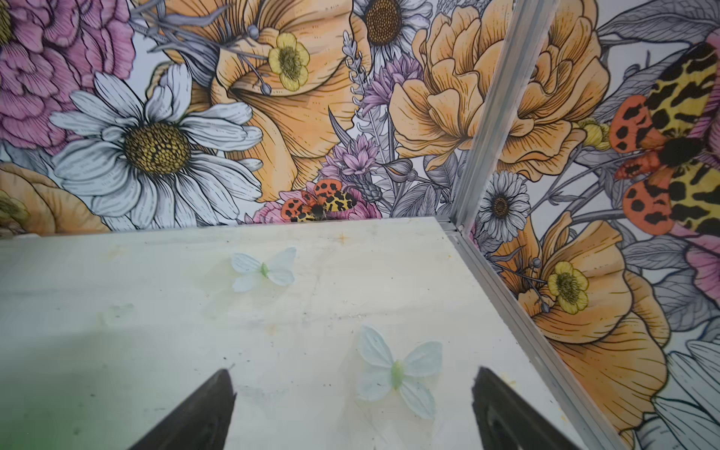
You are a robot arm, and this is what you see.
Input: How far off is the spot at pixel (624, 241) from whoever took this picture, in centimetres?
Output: Somewhere near 28.0 centimetres.
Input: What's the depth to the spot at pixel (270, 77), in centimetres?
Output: 37.8 centimetres, roughly.
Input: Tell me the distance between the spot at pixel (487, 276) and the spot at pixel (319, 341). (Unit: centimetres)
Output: Approximately 31.1 centimetres.
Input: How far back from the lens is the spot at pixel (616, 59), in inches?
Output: The camera is 10.9 inches from the spot at pixel (616, 59).
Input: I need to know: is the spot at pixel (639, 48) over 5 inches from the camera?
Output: yep
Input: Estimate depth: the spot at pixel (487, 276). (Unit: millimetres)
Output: The spot at pixel (487, 276) sits about 442 millimetres away.
